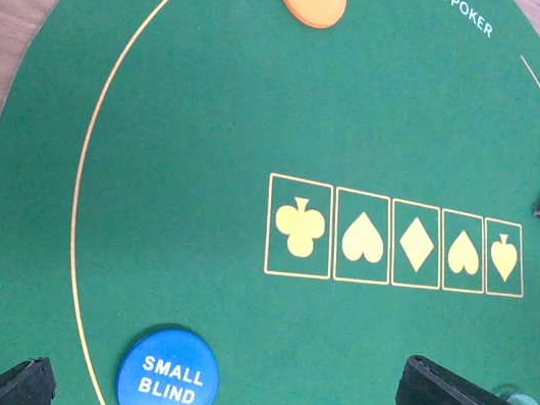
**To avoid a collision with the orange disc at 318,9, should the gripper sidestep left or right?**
left

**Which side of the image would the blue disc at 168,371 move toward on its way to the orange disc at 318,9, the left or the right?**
right

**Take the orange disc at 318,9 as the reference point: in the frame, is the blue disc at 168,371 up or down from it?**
down

